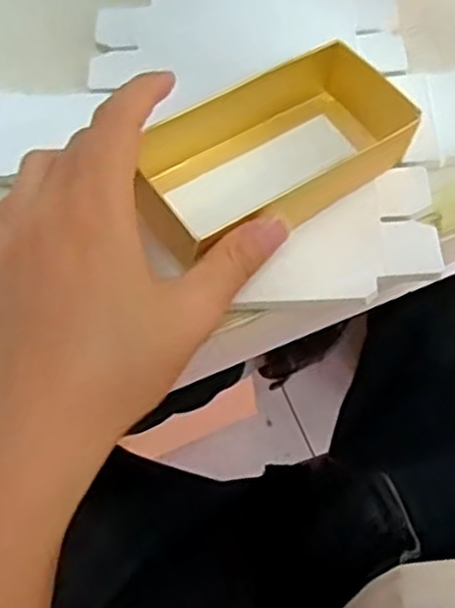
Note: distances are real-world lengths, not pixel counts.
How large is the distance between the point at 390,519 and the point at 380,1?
0.912ft

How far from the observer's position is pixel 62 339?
22.9cm

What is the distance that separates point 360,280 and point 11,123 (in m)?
0.18

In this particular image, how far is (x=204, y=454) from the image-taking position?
1003 mm

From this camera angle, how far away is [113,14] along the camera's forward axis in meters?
0.38

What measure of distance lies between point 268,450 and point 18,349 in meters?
0.83

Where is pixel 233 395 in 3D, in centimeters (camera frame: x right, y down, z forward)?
(1.1, 12.7, 102.0)

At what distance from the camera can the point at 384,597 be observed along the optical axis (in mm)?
339

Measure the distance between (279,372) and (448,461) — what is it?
0.891 feet

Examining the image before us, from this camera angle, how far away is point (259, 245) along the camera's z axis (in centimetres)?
25.8

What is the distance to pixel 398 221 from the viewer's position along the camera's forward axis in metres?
0.30

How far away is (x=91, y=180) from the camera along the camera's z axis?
24.0 cm

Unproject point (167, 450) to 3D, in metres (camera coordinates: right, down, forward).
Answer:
(-0.077, 0.192, 0.977)

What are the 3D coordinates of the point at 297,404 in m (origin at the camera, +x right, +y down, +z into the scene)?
(0.102, 0.143, 1.036)

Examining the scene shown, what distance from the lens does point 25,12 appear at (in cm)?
40.1

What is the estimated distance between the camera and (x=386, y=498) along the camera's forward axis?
393 millimetres

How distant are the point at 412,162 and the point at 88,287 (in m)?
0.16

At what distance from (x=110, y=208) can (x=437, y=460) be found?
274mm
